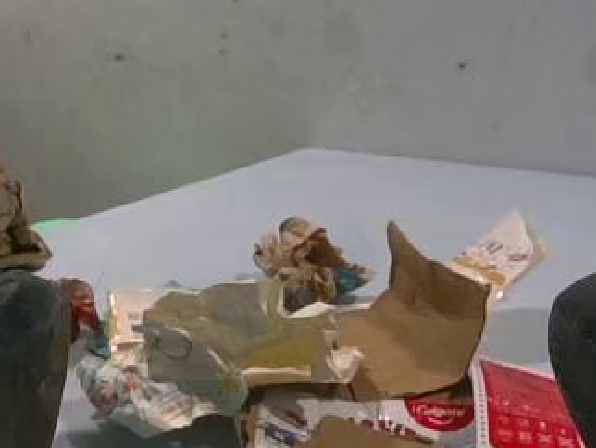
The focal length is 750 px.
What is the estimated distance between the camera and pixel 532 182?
87.3 centimetres

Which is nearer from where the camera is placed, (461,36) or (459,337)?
(459,337)

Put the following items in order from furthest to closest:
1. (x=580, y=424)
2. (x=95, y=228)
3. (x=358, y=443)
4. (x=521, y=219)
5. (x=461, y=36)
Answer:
(x=461, y=36) → (x=95, y=228) → (x=521, y=219) → (x=358, y=443) → (x=580, y=424)

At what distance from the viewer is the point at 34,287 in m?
0.094

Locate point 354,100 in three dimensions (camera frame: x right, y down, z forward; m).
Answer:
(0.071, -0.161, 0.999)

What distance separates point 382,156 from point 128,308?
0.597 metres

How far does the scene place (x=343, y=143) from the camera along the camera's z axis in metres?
1.019

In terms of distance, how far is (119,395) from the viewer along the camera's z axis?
1.082 ft

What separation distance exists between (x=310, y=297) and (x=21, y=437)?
0.417 metres

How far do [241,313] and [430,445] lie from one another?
105 mm

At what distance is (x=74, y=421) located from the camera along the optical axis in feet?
1.234

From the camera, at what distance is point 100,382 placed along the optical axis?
0.340 metres

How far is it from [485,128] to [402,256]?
535mm

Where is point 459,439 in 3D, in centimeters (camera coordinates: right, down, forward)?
(7.5, 10.1, 34.9)

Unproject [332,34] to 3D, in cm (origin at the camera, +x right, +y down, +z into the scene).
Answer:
(4.1, -24.7, 99.2)

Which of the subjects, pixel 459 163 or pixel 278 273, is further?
pixel 459 163

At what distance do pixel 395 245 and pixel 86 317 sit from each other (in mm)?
189

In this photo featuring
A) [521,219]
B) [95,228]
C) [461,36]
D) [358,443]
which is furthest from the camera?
[461,36]

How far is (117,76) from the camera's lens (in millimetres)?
1202

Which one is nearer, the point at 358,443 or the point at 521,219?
the point at 358,443

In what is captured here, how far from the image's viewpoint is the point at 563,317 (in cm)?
10.1

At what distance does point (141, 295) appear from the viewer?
0.462 meters

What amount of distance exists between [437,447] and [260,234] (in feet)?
1.215
